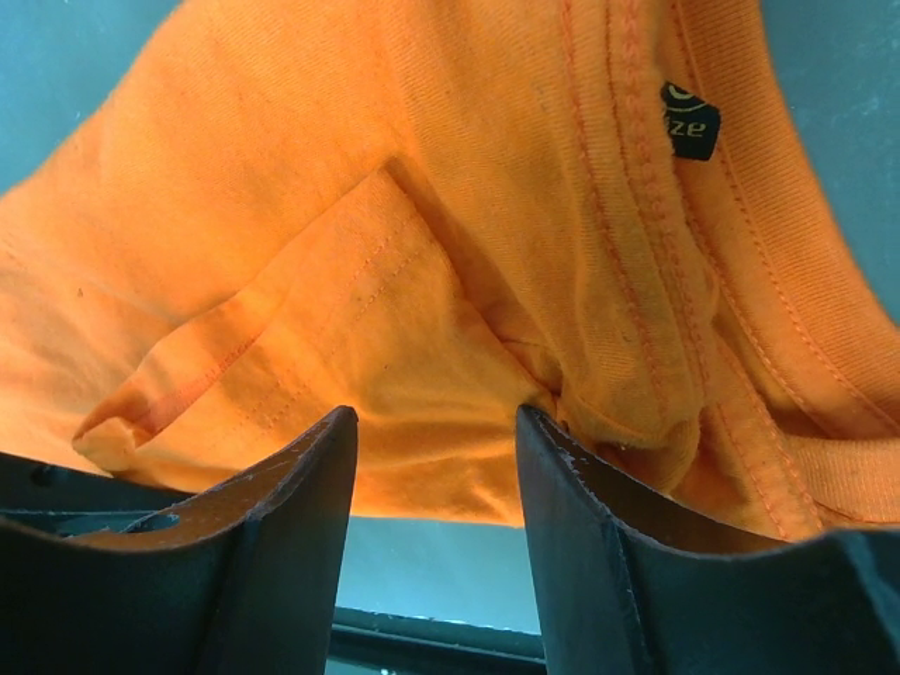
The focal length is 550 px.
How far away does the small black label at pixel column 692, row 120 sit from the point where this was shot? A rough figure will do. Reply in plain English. From the lens, the small black label at pixel column 692, row 120 is about 10cm away.
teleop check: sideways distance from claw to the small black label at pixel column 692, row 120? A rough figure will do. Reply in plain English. I need to move sideways to line up with the small black label at pixel column 692, row 120, and the move is 5cm right.
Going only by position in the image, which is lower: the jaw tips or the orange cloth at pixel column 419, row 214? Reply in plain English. In the image, the jaw tips appear lower than the orange cloth at pixel column 419, row 214.
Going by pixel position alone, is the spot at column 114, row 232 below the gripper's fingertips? No.
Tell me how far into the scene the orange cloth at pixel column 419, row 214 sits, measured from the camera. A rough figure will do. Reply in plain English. Measured from the camera, the orange cloth at pixel column 419, row 214 is 12cm away.
